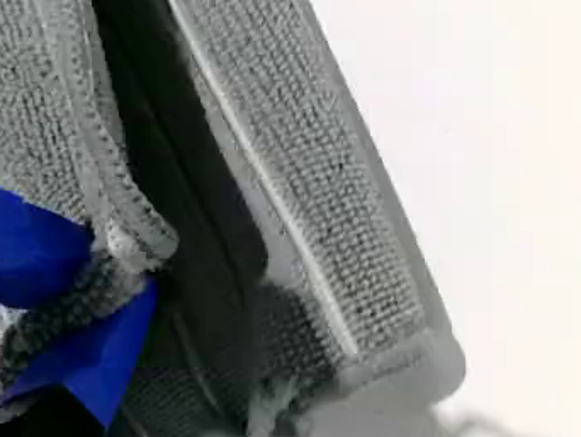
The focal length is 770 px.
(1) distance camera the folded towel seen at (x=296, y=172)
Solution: approx. 13.4 cm
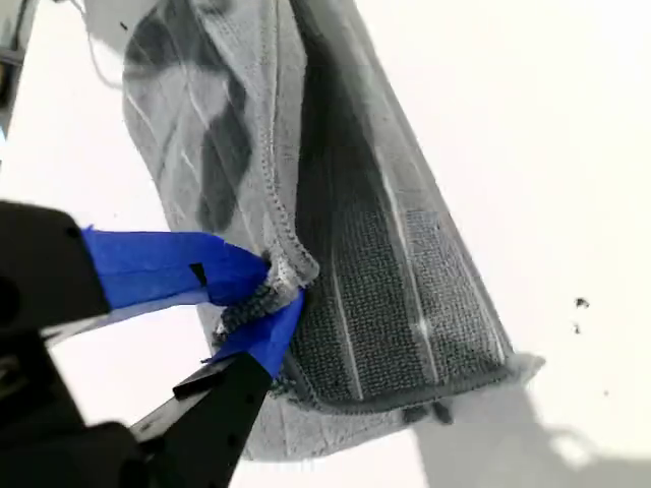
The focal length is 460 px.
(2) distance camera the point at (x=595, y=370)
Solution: approx. 13.9 cm
